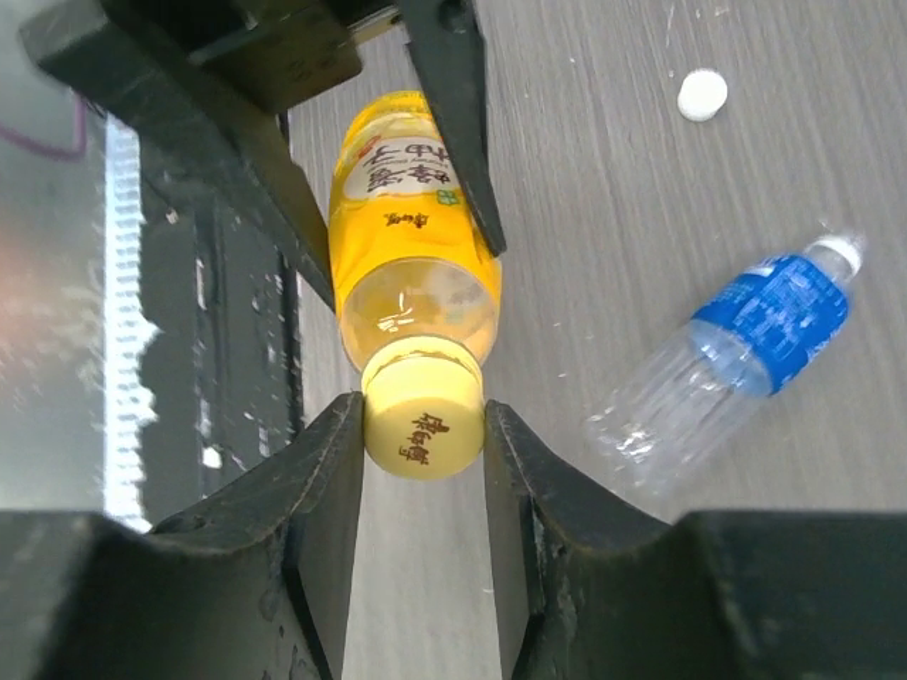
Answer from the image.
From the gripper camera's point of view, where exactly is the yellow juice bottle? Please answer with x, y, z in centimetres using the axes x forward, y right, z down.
(17.2, -0.6, -2.2)
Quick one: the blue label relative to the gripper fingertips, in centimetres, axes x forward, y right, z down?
(19.9, 20.0, -3.6)
